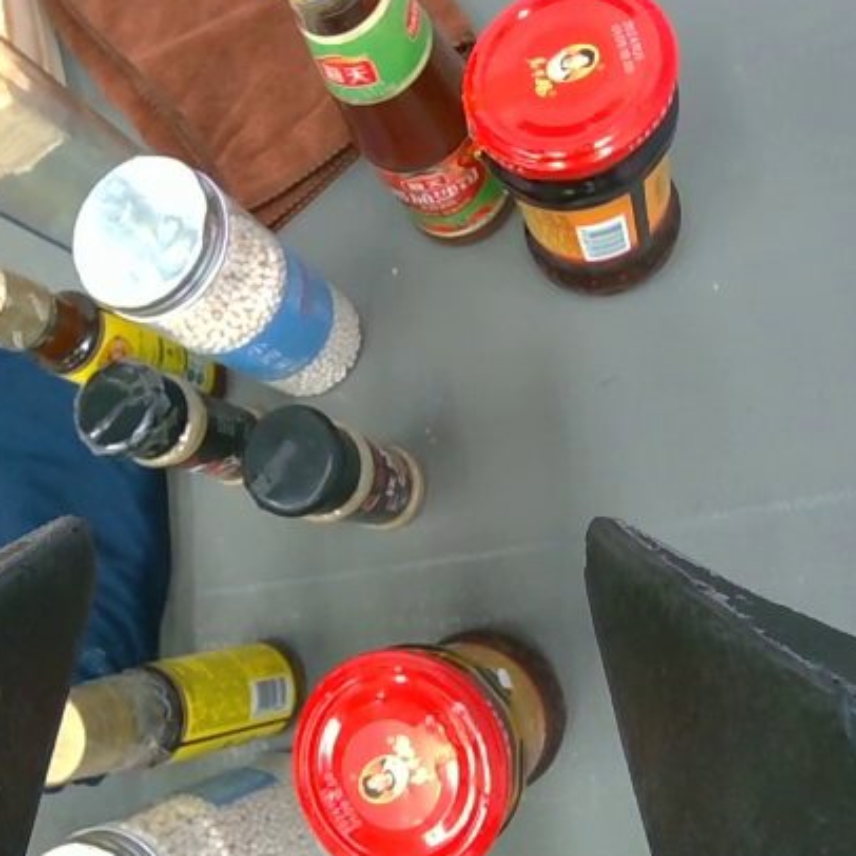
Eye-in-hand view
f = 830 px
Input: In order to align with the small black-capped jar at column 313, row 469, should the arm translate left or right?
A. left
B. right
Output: A.
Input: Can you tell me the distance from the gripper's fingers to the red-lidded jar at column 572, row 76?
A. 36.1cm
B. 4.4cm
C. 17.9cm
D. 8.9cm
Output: C.
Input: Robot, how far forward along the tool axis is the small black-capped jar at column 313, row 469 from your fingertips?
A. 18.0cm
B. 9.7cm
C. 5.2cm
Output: B.
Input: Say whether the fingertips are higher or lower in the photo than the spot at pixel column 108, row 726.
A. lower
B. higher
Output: B.
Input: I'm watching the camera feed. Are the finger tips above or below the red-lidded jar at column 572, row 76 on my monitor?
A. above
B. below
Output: B.
